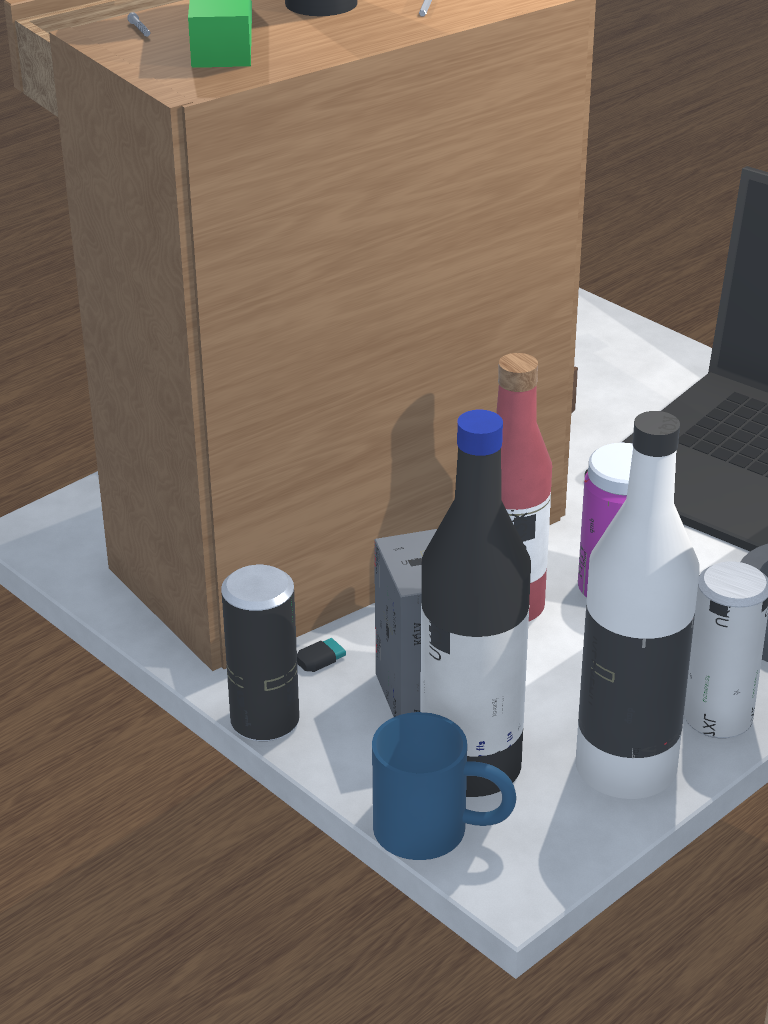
Report the depth difference of the plug located at (320, 655) with respect to the block located at (220, 33). (in m) -> roughly 0.22 metres
Checking: how far is the can located at (726, 649) from my camera right now (m)? -> roughly 1.39 metres
How far is the bottle located at (477, 609) from where the picture was taken (m)? -> roughly 1.29 metres
